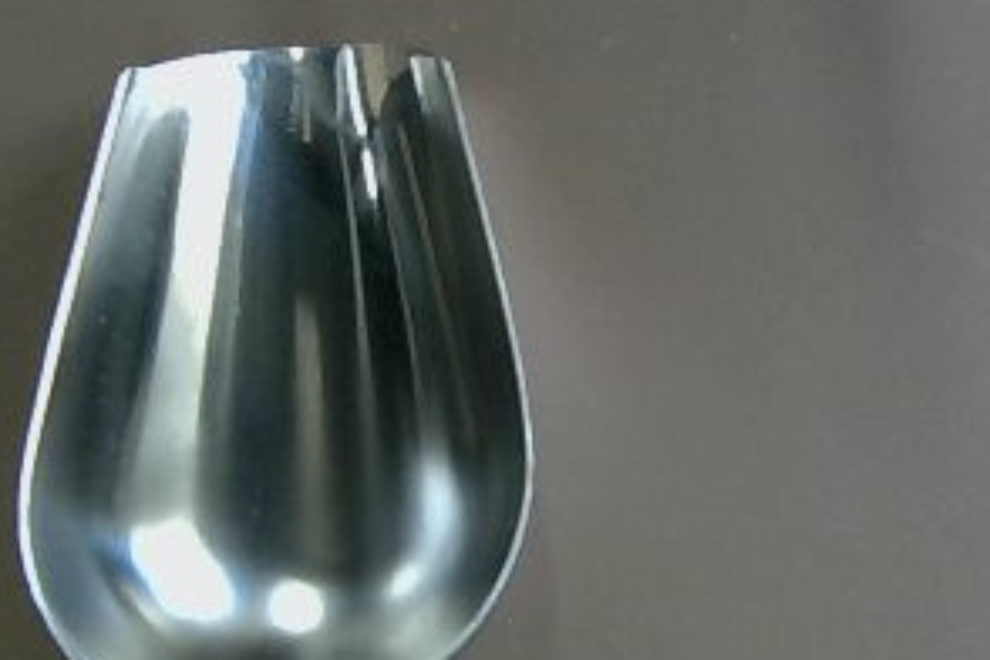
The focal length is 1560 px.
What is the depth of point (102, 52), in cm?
34.4
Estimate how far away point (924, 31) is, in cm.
34.1
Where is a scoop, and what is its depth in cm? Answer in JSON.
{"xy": [281, 422], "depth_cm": 31.9}
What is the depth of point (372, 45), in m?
0.337
